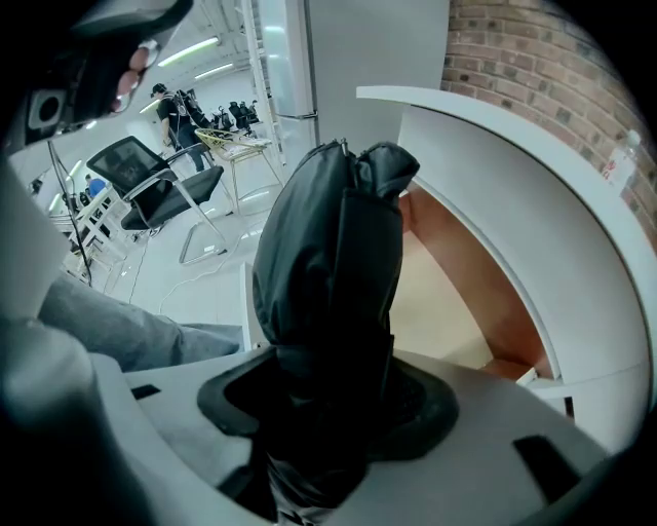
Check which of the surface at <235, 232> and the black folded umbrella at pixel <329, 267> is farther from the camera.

The surface at <235, 232>

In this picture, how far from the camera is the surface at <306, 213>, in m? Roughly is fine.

Approximately 0.07 m

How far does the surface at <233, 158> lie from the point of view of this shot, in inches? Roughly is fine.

Approximately 32 in

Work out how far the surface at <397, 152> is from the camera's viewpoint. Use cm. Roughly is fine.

Approximately 7 cm

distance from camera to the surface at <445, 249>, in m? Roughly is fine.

Approximately 0.19 m

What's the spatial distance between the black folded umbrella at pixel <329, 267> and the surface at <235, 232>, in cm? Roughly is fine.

Approximately 122 cm

